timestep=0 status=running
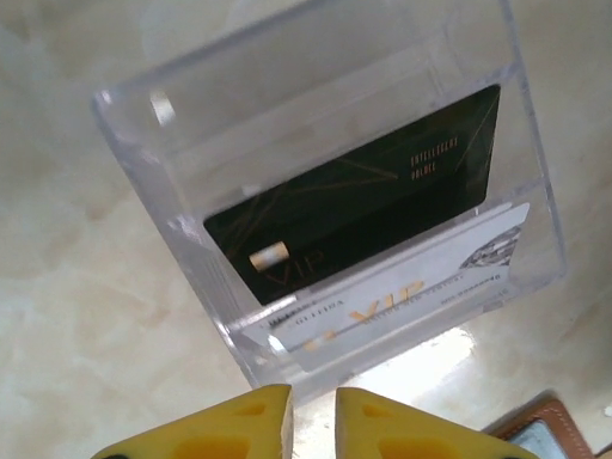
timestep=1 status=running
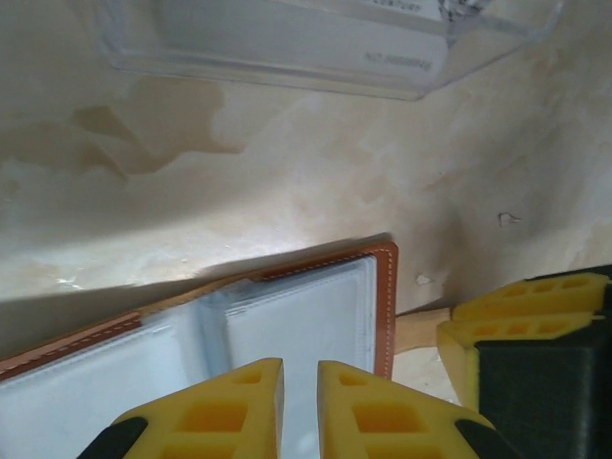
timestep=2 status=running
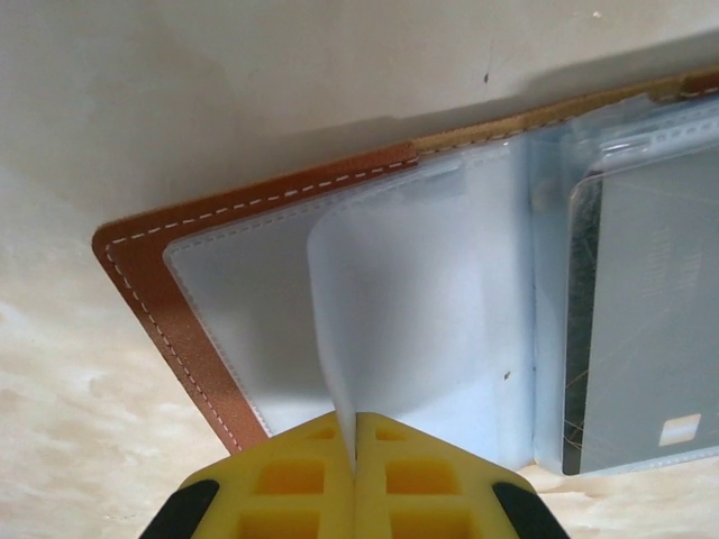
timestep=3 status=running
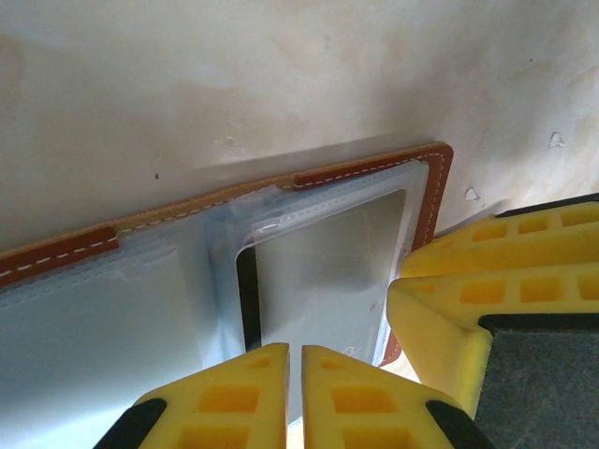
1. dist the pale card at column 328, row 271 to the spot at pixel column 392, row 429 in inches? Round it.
About 2 inches.
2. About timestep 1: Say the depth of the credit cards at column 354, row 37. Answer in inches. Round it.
5 inches.
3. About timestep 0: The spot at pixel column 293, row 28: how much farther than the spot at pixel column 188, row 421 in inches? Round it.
Around 4 inches, I think.
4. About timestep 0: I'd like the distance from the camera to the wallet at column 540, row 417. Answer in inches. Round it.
About 8 inches from the camera.
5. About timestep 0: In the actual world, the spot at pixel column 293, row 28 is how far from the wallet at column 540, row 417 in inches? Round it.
7 inches or so.
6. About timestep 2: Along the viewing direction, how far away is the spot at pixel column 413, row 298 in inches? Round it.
Its depth is about 4 inches.
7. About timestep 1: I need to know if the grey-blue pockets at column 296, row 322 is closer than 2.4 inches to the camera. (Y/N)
N
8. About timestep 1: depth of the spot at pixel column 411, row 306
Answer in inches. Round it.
Maybe 7 inches.
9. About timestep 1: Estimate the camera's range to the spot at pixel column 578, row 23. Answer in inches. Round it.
Looks like 7 inches.
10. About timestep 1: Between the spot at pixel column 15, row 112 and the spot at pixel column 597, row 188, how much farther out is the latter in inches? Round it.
5 inches, approximately.
